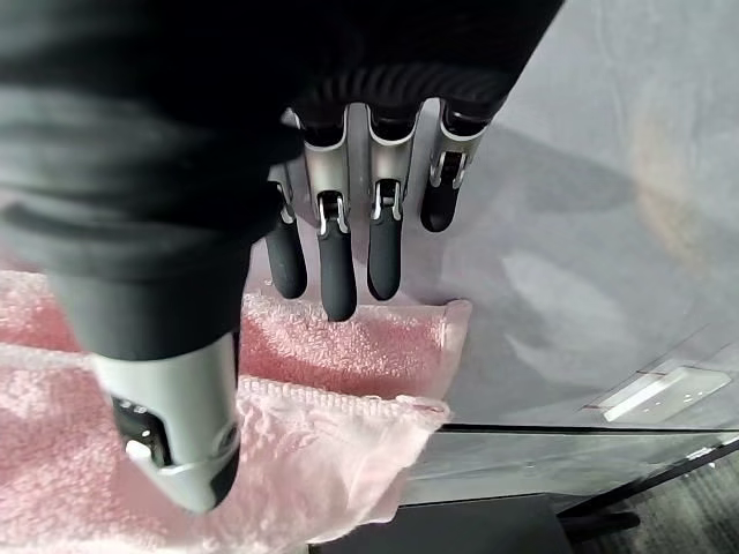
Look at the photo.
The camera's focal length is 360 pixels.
<question>Depth reading at the spot at (624, 231) (centimetres)? Just the number.</question>
<answer>21.2</answer>
<question>Depth reading at the spot at (379, 373) (centimetres)? Just the number.</question>
<answer>21.0</answer>
<question>Depth reading at the spot at (724, 339) (centimetres)? Just the number.</question>
<answer>32.5</answer>
